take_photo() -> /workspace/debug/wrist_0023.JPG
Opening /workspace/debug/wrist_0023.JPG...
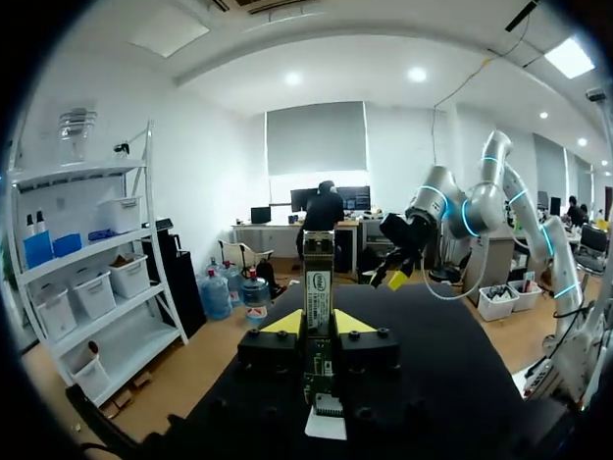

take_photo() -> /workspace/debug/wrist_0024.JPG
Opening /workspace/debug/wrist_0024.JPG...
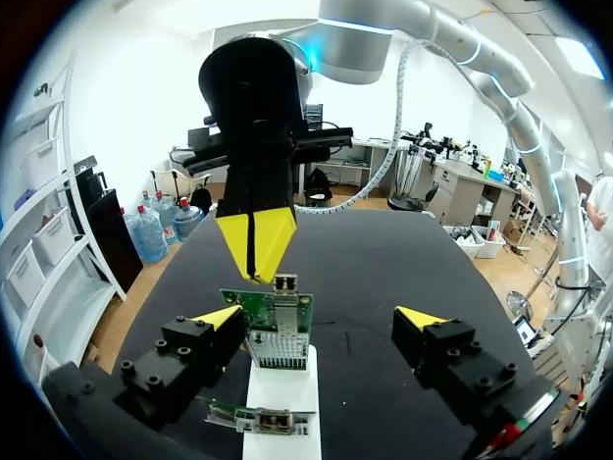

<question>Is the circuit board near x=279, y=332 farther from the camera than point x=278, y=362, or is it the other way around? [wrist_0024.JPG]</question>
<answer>Point x=278, y=362 is the farther one.</answer>
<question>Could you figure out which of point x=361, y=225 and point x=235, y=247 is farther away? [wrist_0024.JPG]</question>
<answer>point x=361, y=225</answer>
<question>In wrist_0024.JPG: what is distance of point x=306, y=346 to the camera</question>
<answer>Its depth is about 0.17 metres.</answer>
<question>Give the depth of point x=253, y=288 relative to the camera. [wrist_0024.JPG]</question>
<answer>Looks like 0.33 metres.</answer>
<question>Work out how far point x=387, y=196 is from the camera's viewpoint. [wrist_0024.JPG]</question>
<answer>It's 2.70 metres away.</answer>
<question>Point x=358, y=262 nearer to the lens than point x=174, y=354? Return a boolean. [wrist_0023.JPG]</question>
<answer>false</answer>
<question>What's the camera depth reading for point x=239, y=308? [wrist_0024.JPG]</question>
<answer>It's about 0.11 metres away.</answer>
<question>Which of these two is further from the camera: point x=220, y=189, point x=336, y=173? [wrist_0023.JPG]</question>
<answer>That would be point x=336, y=173.</answer>
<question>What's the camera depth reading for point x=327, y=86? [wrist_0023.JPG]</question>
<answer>2.25 metres.</answer>
